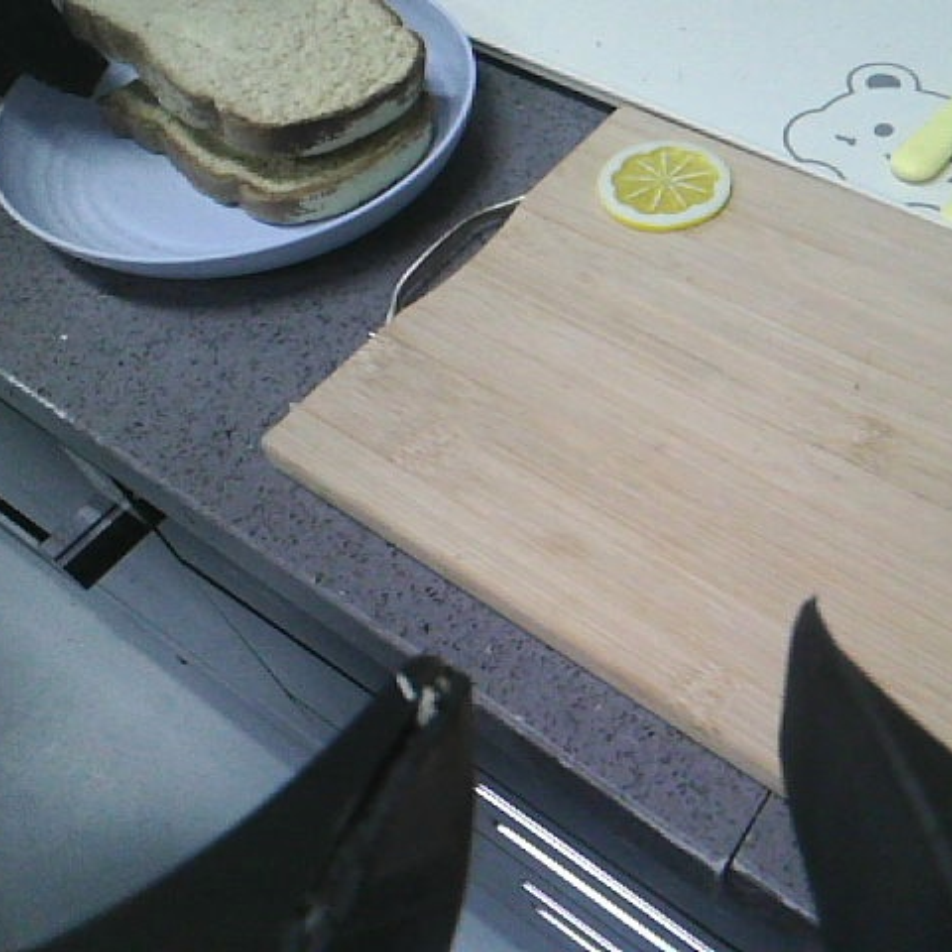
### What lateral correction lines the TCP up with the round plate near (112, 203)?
Left by 23.2 cm

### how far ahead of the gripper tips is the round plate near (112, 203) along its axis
About 36.8 cm

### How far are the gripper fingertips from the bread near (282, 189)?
About 37.0 cm

